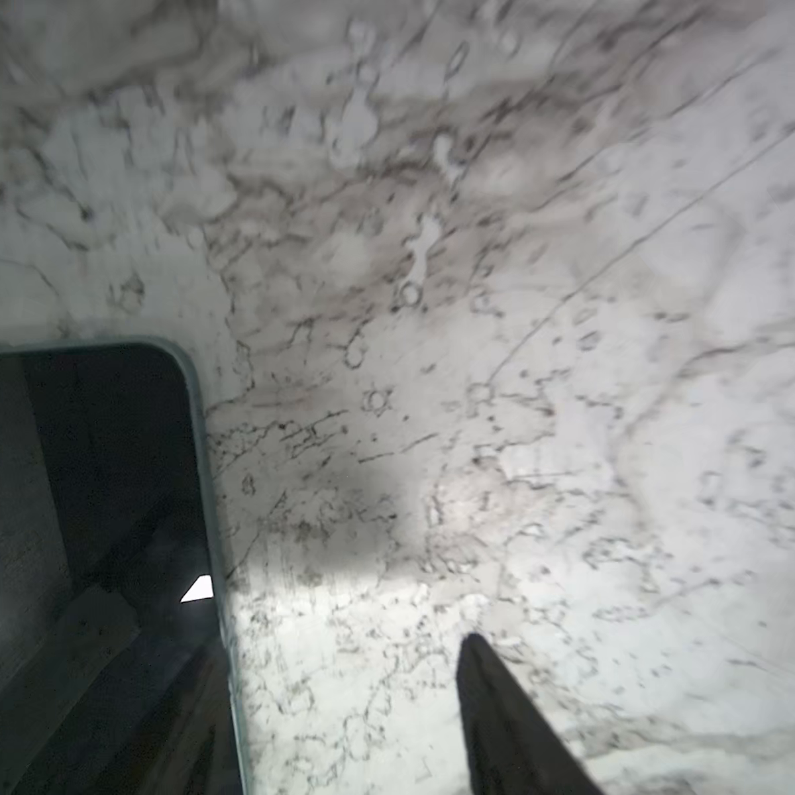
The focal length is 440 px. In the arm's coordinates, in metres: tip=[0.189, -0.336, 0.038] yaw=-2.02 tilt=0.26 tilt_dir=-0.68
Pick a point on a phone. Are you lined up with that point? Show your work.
Phone: at (53, 451)
Going straight down, the gripper lands at: (329, 574)
Error right in the image ≈ -0.067 m
Error up in the image ≈ 0.038 m
Image right, in the arm's axes = (cos(yaw), sin(yaw)) = (cos(-2.02), sin(-2.02)) = (-0.434, -0.901)
Image up, in the arm's axes = (-sin(yaw), cos(yaw)) = (0.901, -0.434)
Move = error right × image right + error up × image up = -0.067 × (-0.434, -0.901) + 0.038 × (0.901, -0.434) = (0.063, 0.044) m
Target = tip + move = (0.189, -0.336) + (0.063, 0.044) = (0.252, -0.292) m
Distance to move = √(0.063² + 0.044²) = 0.077 m
Lined up (within 0.02 m)? 0.077 ≥ 0.02, so no
